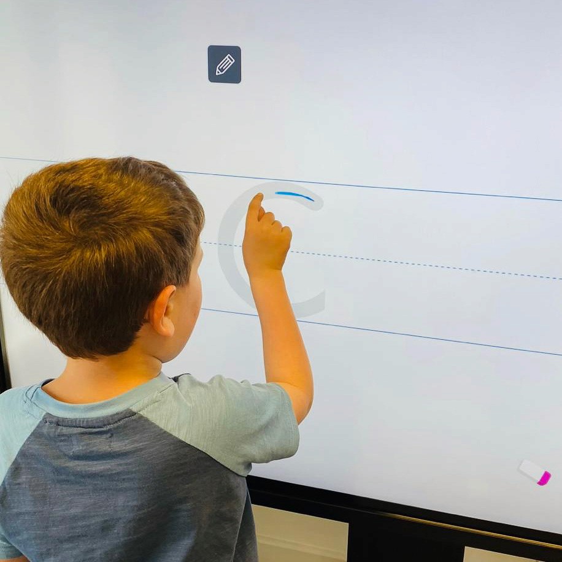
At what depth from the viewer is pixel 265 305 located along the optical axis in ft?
2.02

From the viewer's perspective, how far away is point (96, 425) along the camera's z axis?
1.60 ft

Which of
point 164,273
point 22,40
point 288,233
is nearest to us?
point 164,273

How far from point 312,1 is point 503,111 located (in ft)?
0.73

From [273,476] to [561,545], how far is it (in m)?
0.37

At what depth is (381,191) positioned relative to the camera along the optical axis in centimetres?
67

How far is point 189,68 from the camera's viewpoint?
689 mm

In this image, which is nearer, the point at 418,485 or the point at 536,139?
the point at 536,139

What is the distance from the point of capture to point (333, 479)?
816 millimetres

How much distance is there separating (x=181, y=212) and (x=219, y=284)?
29cm

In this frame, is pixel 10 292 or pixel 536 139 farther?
pixel 536 139

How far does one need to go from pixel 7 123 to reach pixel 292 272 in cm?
41

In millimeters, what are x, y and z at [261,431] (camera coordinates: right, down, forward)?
(-17, 128, 525)

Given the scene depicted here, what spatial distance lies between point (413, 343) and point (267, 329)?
20 cm

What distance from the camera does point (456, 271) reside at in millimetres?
675

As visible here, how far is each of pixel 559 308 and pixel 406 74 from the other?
0.97ft

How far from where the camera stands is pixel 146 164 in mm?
496

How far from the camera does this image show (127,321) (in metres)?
0.49

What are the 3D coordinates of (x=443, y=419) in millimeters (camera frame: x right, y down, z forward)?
(194, 166, 738)

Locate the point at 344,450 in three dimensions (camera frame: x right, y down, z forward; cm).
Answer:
(8, 22, 79)

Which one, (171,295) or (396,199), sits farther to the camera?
(396,199)

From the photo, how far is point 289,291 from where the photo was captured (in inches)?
29.1

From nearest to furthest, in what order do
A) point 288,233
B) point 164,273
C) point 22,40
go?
point 164,273 < point 288,233 < point 22,40
